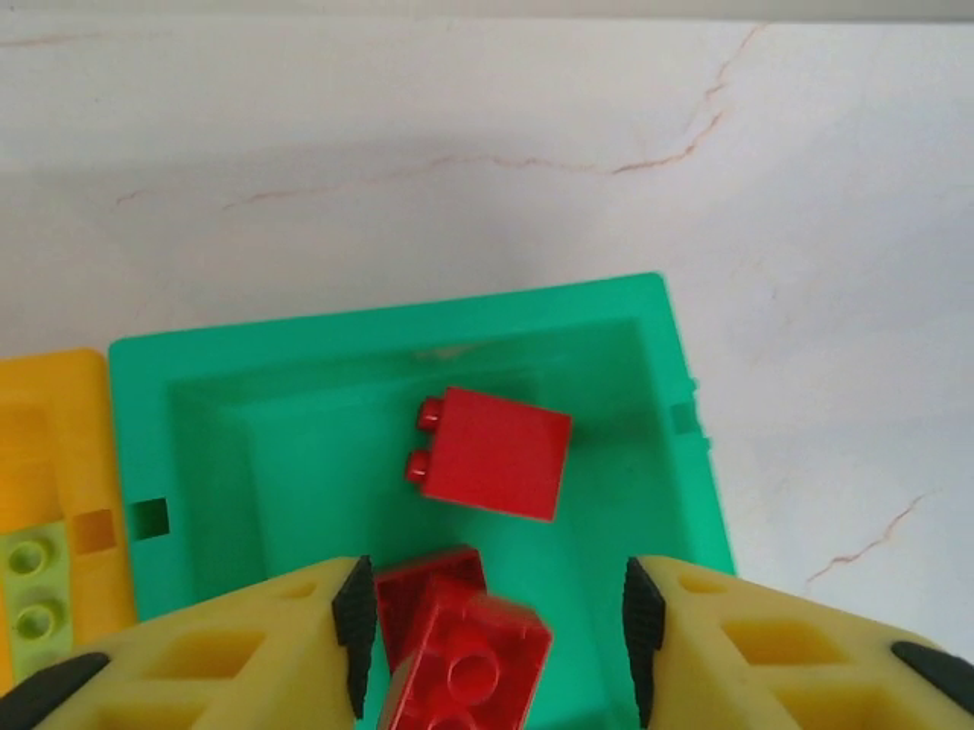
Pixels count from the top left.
To bring the lime green studded brick seen at [34, 587] toward the small red studded brick seen at [466, 669], should the gripper drag it leftward in the image? No.
Suppose the lime green studded brick seen at [34, 587] is moved to where the small red studded brick seen at [466, 669] now sits. Which way does it go in the image, right or left? Right.
